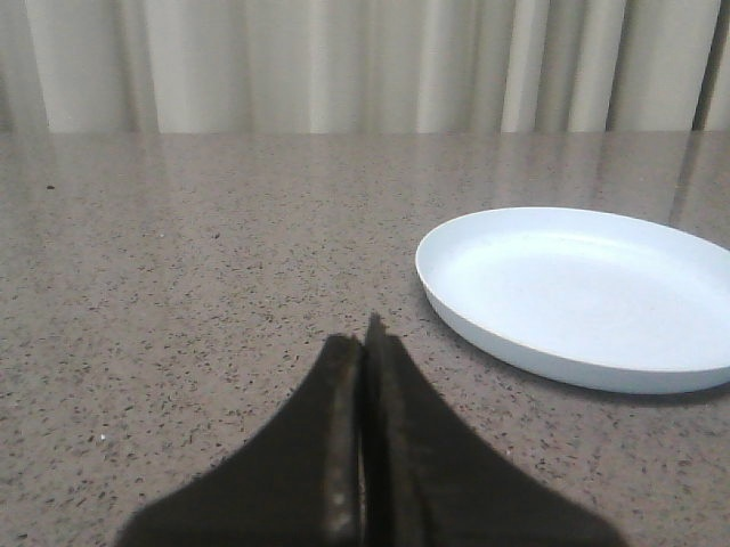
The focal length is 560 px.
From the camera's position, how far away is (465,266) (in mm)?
349

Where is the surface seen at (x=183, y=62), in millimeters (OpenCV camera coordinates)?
(-211, -215, 651)

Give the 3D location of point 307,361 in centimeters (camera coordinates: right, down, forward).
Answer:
(-2.7, 5.3, 25.9)

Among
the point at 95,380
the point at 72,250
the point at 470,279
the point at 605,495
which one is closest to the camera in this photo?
the point at 605,495

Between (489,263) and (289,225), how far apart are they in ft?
0.493

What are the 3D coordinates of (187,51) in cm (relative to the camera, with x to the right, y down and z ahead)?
(-20.5, -22.6, 64.9)

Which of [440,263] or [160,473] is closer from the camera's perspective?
[160,473]

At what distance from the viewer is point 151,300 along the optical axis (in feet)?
1.014

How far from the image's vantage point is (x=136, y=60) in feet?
2.195

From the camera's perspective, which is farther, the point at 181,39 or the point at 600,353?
the point at 181,39

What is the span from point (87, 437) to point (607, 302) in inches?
10.33

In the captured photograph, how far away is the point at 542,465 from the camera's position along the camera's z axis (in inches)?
8.02

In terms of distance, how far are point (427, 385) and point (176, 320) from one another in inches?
8.80

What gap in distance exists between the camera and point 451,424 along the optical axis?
8.3 centimetres

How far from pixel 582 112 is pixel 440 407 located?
2.309ft

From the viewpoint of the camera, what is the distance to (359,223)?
418 mm

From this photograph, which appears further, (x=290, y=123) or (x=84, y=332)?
(x=290, y=123)

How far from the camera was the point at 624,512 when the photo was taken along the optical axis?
0.608 feet

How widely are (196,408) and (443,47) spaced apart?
559 millimetres

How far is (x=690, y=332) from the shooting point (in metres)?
0.284

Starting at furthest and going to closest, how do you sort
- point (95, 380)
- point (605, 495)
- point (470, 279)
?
1. point (470, 279)
2. point (95, 380)
3. point (605, 495)

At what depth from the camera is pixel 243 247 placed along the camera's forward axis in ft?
1.233

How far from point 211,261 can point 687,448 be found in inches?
10.62
